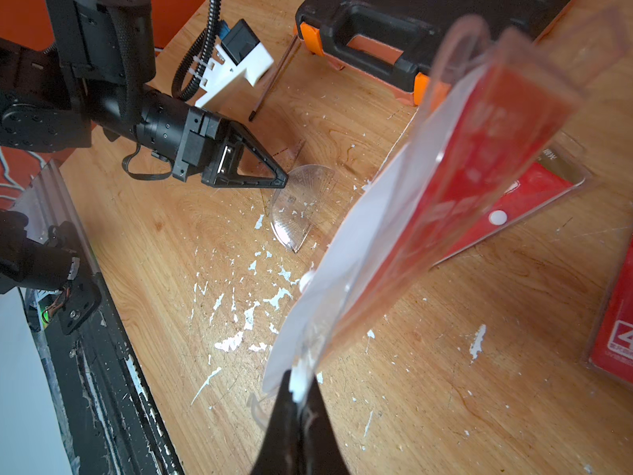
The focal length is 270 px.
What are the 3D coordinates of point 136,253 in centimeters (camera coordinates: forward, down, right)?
(39.4, 2.3, -27.9)

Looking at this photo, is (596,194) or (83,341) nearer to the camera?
(596,194)

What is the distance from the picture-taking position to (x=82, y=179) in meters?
0.499

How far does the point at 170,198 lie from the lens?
407 mm

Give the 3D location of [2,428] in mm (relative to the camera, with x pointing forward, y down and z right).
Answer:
(365, 262, -462)

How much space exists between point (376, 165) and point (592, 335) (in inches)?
8.95

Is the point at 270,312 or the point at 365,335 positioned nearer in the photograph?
the point at 365,335

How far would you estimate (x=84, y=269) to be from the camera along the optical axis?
0.416 m

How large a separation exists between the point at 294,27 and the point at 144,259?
0.417 meters

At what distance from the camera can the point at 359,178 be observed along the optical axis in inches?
12.57

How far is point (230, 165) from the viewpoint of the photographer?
0.859 ft

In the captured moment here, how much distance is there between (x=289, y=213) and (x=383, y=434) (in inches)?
9.05

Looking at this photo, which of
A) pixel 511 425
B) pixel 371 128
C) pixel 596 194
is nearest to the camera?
pixel 511 425

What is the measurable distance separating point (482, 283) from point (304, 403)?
232 millimetres

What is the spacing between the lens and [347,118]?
13.82 inches

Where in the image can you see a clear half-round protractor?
[303, 206]

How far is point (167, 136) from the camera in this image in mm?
237

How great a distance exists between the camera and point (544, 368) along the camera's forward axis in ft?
0.730
